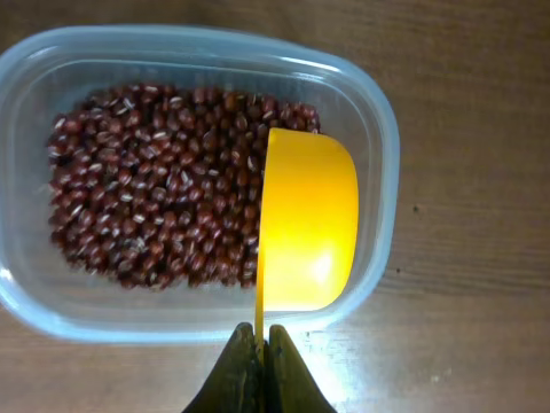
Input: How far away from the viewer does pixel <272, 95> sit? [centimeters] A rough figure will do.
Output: Around 18 centimeters.
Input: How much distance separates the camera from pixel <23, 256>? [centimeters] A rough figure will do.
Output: The camera is 14 centimeters from pixel <23, 256>.
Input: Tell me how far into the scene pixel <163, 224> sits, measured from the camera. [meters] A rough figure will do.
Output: It's roughly 0.17 meters from the lens.
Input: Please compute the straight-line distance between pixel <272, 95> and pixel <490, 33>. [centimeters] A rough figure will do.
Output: Around 17 centimeters, point to point.
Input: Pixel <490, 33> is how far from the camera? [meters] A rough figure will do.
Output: 0.24 meters.
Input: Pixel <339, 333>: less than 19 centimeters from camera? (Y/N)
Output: N
